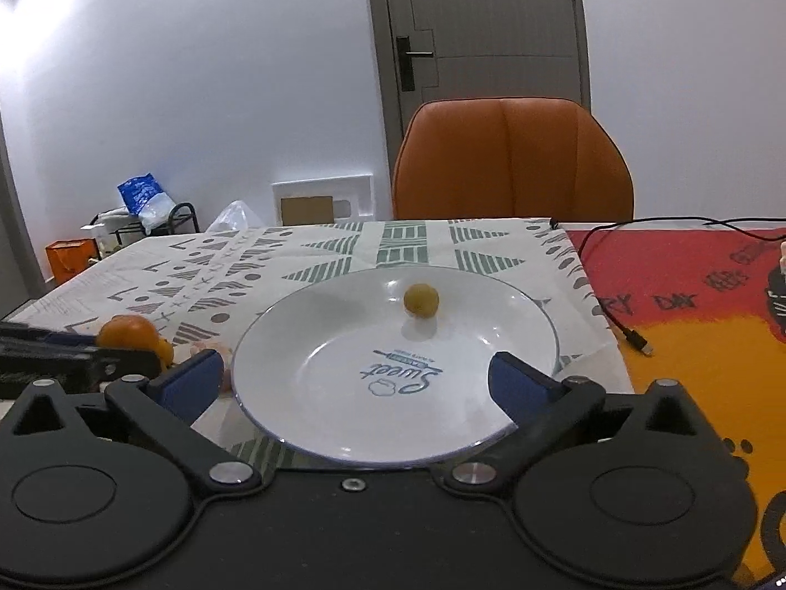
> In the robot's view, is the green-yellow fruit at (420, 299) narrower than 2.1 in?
Yes.
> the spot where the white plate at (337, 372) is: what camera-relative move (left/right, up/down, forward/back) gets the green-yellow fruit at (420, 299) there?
2.4 in to the left, 1.9 in down and 1.0 in back.
